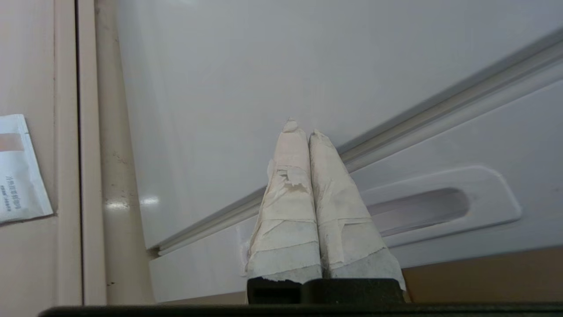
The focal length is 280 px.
In the comparison between the fridge wall at pixel <241, 87> and the door at pixel <484, 145>, the closer to the camera is the door.
The real-world distance between the fridge wall at pixel <241, 87> and the door at pixel <484, 145> is approximately 14.4 centimeters.
Of point <193, 122> and the oval handle at pixel <422, 211>, the shallower in depth is the oval handle at pixel <422, 211>.
